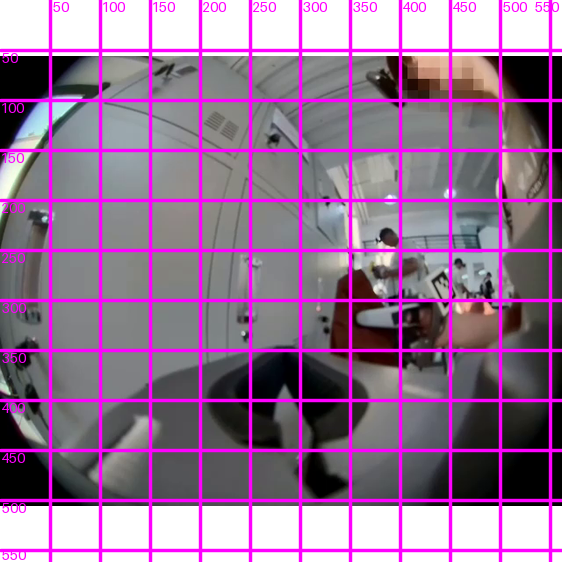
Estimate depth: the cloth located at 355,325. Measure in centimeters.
17.8 centimeters
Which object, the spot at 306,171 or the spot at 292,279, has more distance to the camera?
the spot at 306,171
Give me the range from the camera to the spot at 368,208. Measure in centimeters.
560.1 centimeters
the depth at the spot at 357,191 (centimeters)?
449.9 centimeters
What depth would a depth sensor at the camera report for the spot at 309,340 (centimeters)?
38.2 centimeters
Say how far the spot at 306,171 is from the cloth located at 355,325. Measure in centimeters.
52.1 centimeters
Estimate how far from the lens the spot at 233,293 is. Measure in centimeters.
19.4 centimeters
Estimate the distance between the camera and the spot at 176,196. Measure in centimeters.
12.4 centimeters
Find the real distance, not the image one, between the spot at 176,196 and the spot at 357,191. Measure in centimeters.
660.3 centimeters
